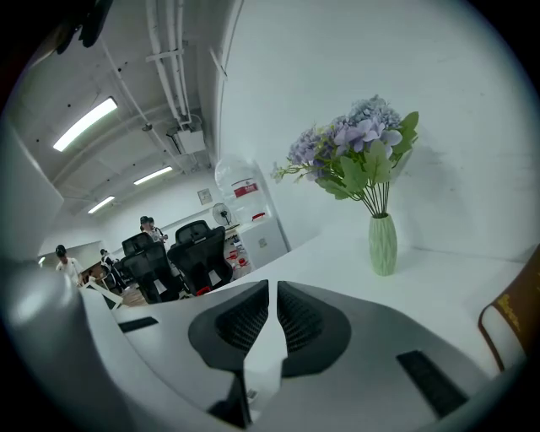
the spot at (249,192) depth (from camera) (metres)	0.91
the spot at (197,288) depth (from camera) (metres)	1.04
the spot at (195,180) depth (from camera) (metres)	4.39
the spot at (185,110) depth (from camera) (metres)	1.45
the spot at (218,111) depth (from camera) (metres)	1.28
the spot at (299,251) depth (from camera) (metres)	0.46
